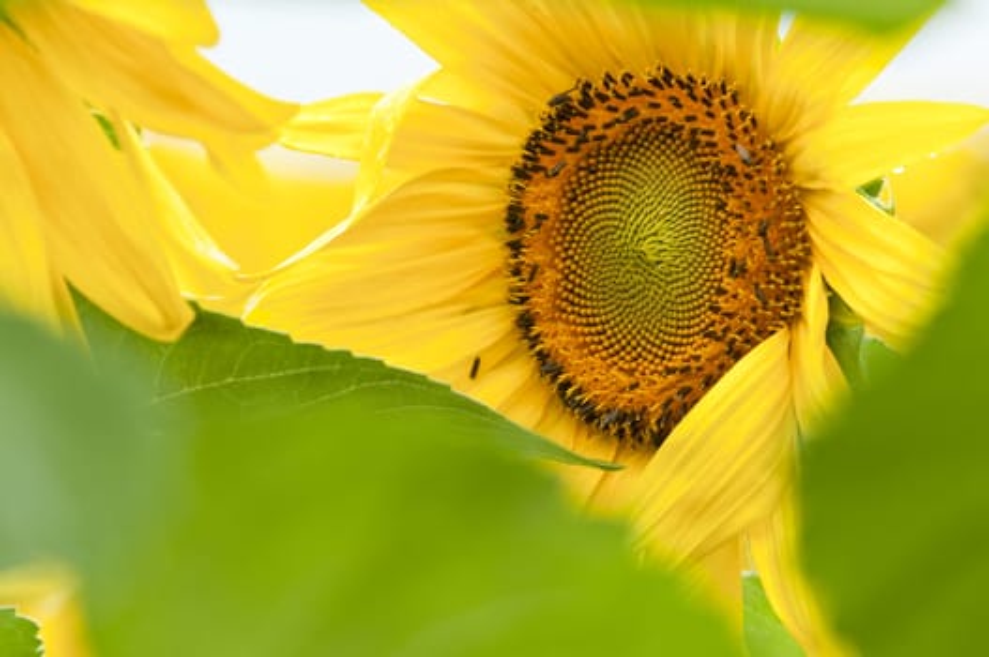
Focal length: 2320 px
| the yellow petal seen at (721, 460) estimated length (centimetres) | 8 |
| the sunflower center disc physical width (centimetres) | 12 |
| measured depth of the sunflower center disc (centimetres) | 75 |
